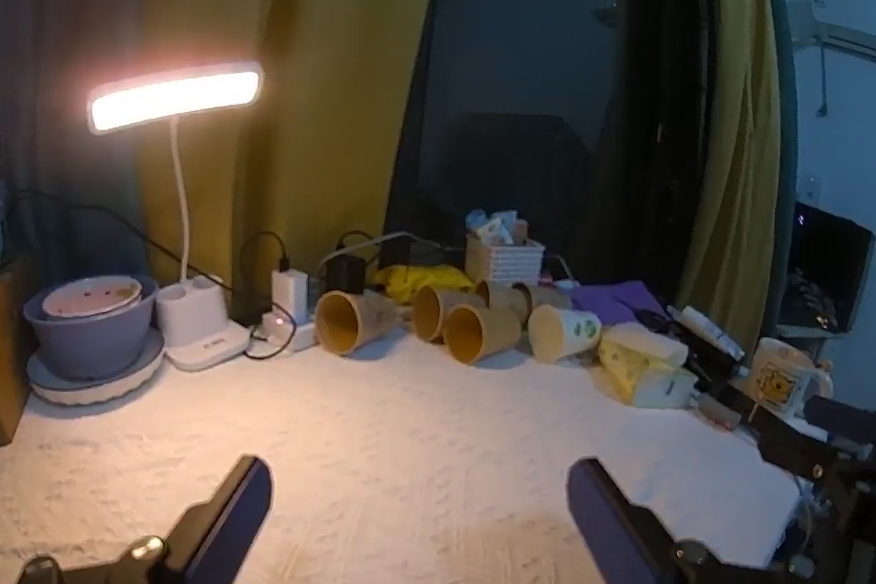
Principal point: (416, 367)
Q: xyz of the desk lamp relative to the camera, in metres, axes x right, y down, z forward.
A: -0.257, -0.018, 0.462
Q: In the camera's frame, with x right, y down, z forward, what is the (x, y, z) position of the cup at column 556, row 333 in metres?
A: 0.171, -0.023, 0.502
